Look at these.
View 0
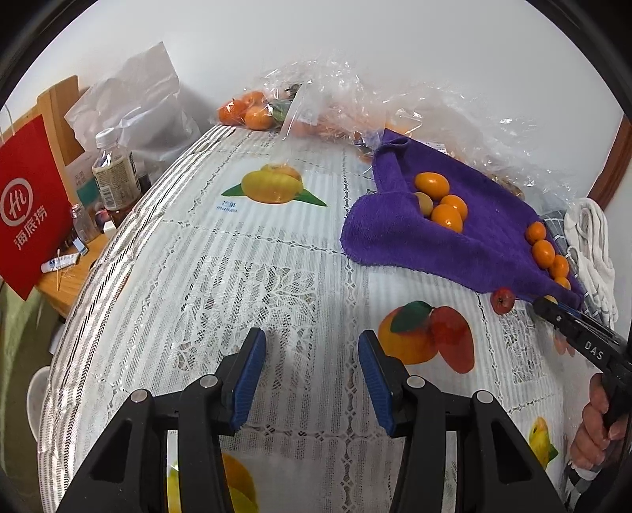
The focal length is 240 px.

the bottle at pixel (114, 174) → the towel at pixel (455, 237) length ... 37 centimeters.
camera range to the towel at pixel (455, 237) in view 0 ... 16 centimeters.
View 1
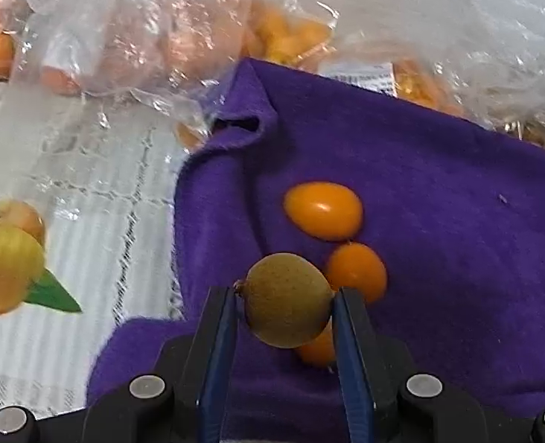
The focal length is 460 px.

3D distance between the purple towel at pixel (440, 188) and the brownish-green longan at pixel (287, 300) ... 23 centimeters.
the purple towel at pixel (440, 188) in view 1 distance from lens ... 31 centimeters.
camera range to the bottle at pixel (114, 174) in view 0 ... 21 centimeters.
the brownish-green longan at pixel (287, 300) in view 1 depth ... 12 centimeters.
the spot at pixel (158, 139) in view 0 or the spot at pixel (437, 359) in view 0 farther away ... The spot at pixel (158, 139) in view 0.
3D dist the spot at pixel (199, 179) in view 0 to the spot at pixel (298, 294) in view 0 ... 15 centimeters.
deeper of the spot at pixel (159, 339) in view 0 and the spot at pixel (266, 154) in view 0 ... The spot at pixel (266, 154) in view 0.
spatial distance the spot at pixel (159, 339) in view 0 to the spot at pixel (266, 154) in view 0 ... 21 centimeters.
